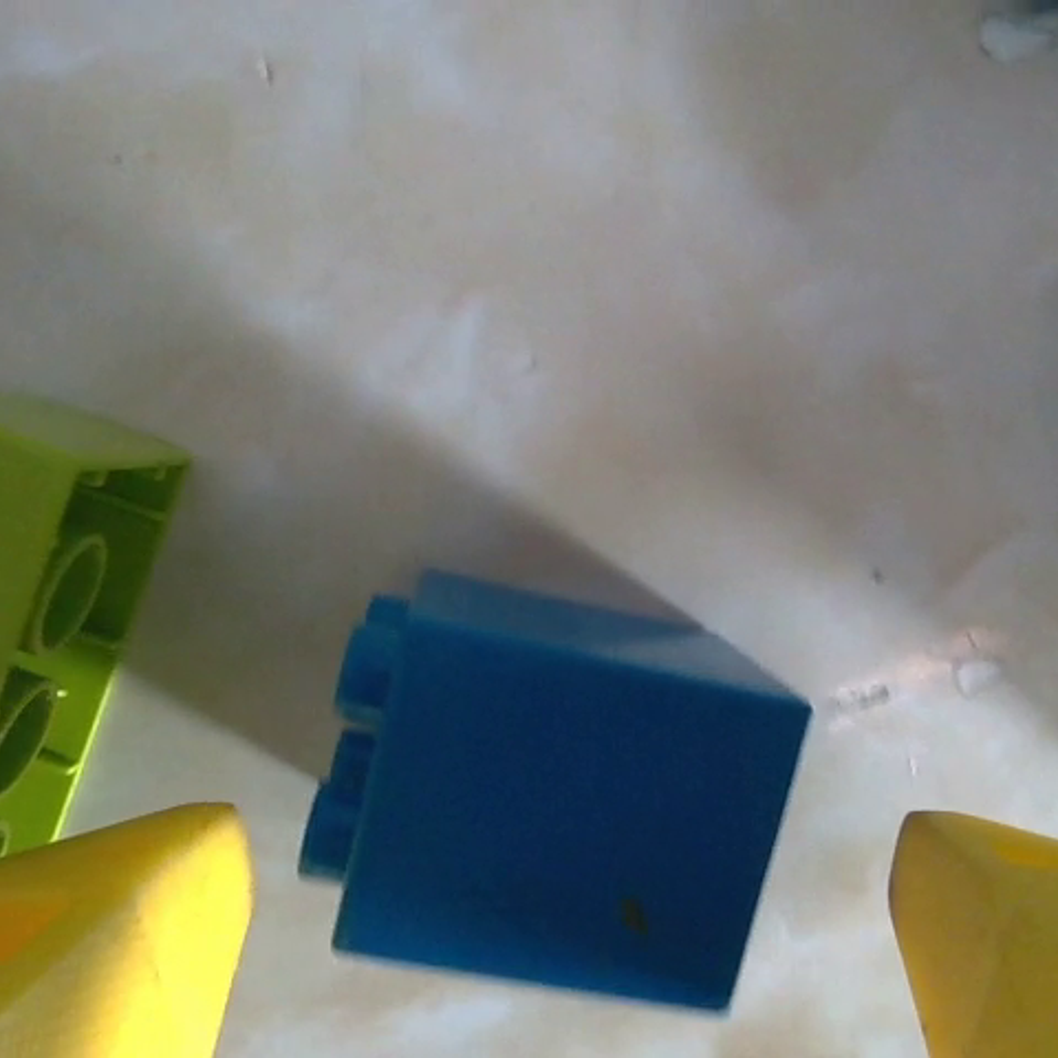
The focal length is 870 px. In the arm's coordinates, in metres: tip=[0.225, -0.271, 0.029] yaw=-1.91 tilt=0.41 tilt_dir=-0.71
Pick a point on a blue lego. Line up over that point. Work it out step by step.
Blue lego: at (549, 799)
Going straight down, the gripper lands at: (570, 852)
Error right in the picture ≈ -0.004 m
Error up in the picture ≈ 0.012 m
Picture right, in the arm's axes = (cos(yaw), sin(yaw)) = (cos(-1.91), sin(-1.91)) = (-0.333, -0.943)
Picture up, in the arm's axes = (-sin(yaw), cos(yaw)) = (0.943, -0.333)
Move = error right * picture right + error up * picture up = -0.004 * (-0.333, -0.943) + 0.012 * (0.943, -0.333) = (0.013, 0.000) m
New position = tip + move = (0.225, -0.271) + (0.013, 0.000) = (0.238, -0.271) m
Distance to move = sqrt(0.013^2 + 0.000^2) = 0.013 m
Lined up already (within 0.02 m)? 0.013 < 0.02, so yes
